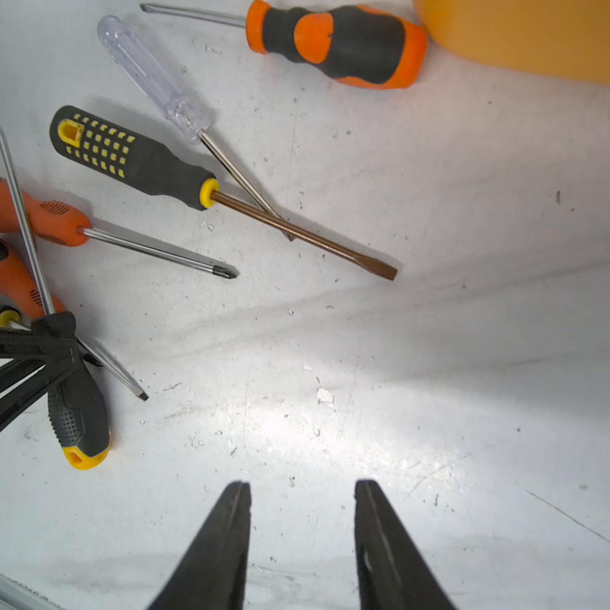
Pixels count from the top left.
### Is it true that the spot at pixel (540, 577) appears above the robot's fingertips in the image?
No.

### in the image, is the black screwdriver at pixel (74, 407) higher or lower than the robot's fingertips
Higher.

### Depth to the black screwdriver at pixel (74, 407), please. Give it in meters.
0.193 m.

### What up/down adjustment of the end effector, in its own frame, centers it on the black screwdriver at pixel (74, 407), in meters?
0.047 m down.

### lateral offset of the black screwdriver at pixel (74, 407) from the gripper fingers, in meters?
0.129 m left.

